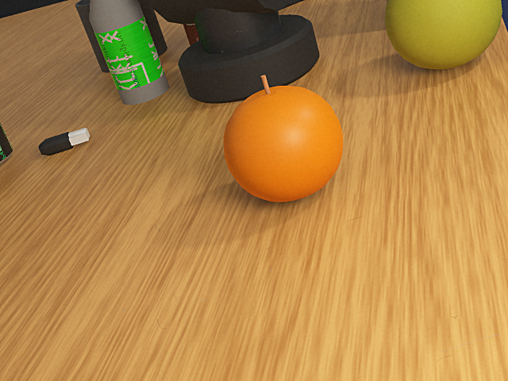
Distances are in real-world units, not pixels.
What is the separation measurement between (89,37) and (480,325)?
0.604m

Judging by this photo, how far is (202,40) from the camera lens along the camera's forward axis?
576 mm

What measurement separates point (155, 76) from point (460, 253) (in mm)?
395

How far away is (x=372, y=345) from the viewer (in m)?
0.266

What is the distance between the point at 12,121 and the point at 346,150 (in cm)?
41.4

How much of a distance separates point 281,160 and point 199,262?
0.068 metres

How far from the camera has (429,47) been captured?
0.459m

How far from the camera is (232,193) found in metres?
0.415

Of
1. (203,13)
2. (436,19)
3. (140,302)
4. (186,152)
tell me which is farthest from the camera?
(203,13)

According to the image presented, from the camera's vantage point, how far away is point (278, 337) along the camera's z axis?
0.939ft

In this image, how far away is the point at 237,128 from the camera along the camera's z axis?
0.360 m

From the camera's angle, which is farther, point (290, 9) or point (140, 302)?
point (290, 9)

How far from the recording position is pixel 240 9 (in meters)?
0.536

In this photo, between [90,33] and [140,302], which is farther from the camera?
[90,33]

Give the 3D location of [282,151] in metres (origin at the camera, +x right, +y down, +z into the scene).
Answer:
(0.015, -0.020, 0.348)

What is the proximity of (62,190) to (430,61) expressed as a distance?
0.911ft

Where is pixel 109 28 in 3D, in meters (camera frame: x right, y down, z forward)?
(-0.126, -0.142, 0.596)

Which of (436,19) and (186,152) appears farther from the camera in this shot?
(186,152)

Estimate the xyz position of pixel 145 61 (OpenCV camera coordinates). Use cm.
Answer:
(-9.8, -11.7, 61.6)

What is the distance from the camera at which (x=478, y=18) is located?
1.466 feet

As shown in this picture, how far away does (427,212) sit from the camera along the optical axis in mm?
337

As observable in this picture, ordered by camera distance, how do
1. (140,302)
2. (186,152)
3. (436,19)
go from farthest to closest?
1. (186,152)
2. (436,19)
3. (140,302)
